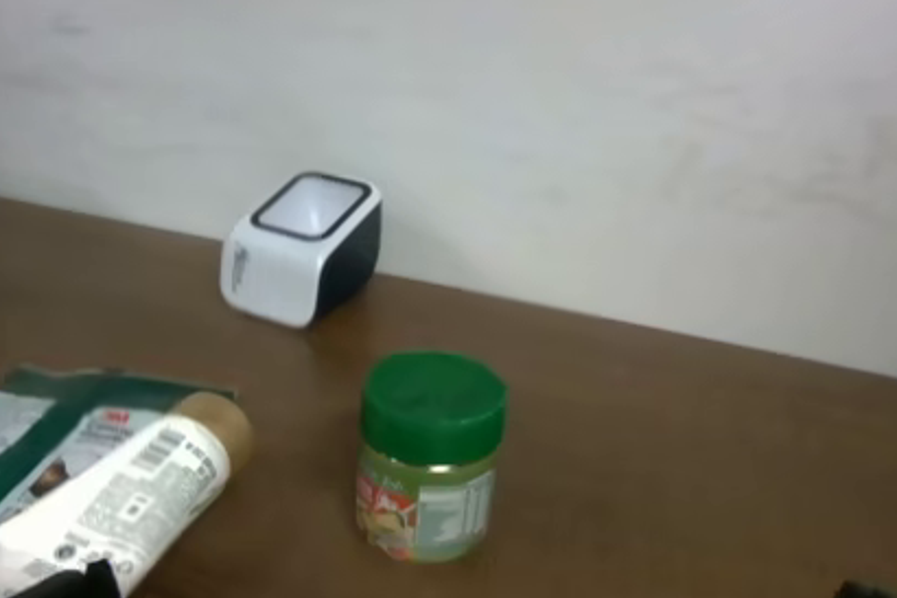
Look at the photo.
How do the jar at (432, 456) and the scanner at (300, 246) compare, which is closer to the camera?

jar

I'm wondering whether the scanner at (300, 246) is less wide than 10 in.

yes

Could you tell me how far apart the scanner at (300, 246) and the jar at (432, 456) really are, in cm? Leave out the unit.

27.7

